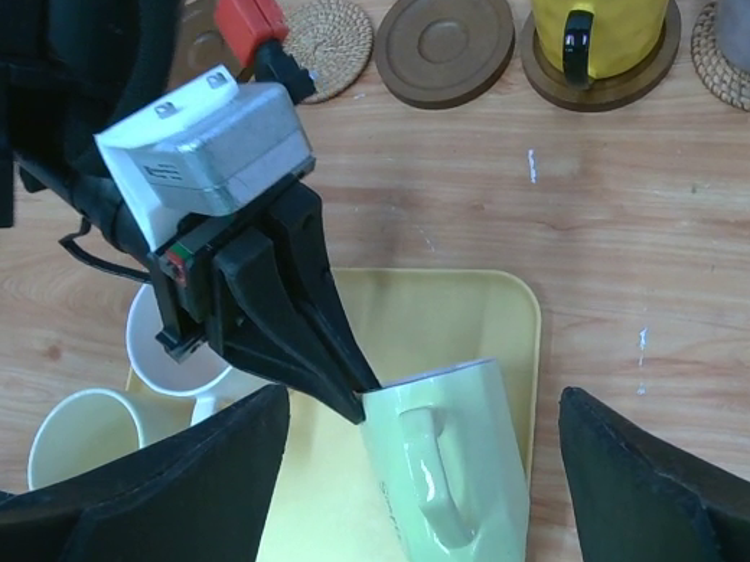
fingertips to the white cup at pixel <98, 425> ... 31 centimeters
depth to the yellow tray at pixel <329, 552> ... 36 centimeters
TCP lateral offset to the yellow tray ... 7 centimeters to the left
